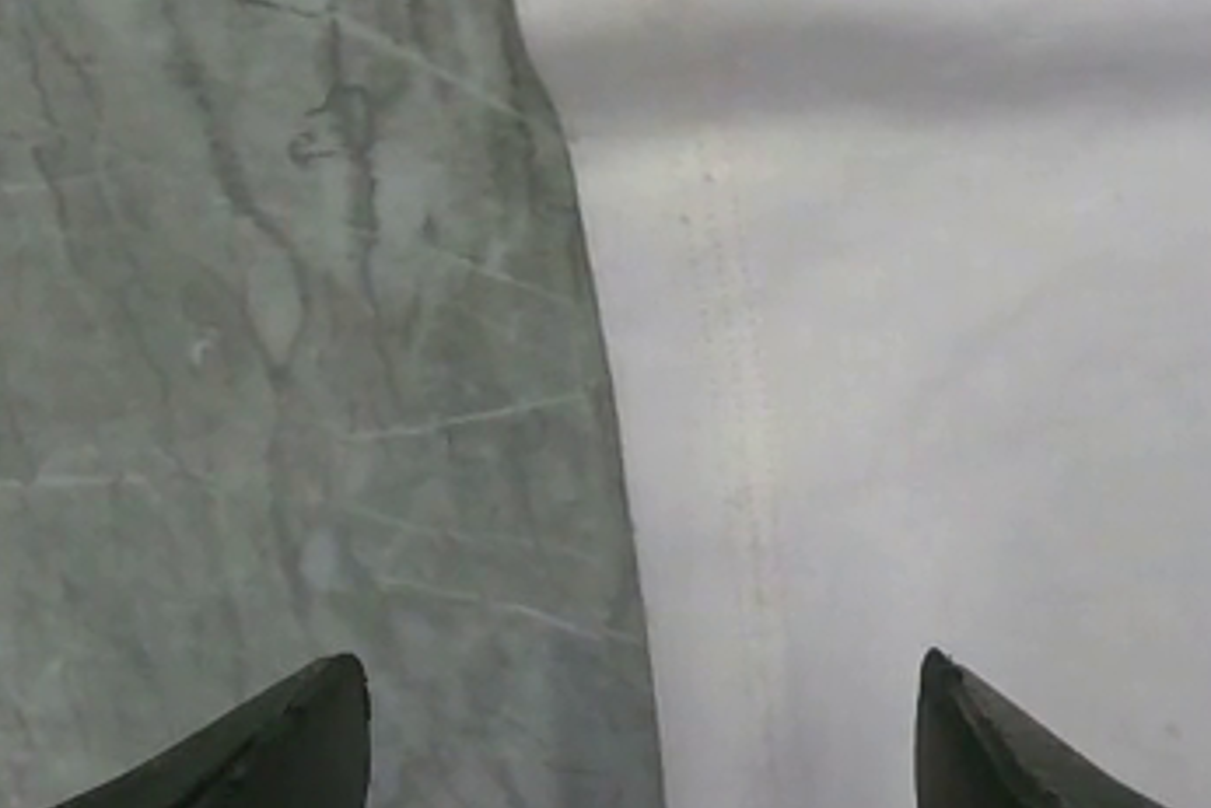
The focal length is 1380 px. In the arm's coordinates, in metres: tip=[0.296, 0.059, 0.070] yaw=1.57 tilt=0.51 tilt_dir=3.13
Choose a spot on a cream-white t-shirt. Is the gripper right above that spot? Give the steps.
Cream-white t-shirt: pixel (1170, 141)
Spot straight below the gripper: (647, 504)
Offset right in the picture ≈ 0.071 m
Offset up in the picture ≈ 0.052 m
Picture right, in the arm's axes = (cos(yaw), sin(yaw)) = (cos(1.57), sin(1.57)) = (0.001, 1.000)
Picture up, in the arm's axes = (-sin(yaw), cos(yaw)) = (-1.000, 0.001)
Move = offset right × picture right + offset up × picture up = 0.071 × (0.001, 1.000) + 0.052 × (-1.000, 0.001) = (-0.052, 0.071) m
New position = tip + move = (0.296, 0.059) + (-0.052, 0.071) = (0.244, 0.130) m
Length of the move = √((-0.052)² + 0.071²) = 0.088 m
Lined up (within 0.02 m)? 0.088 ≥ 0.02, so no
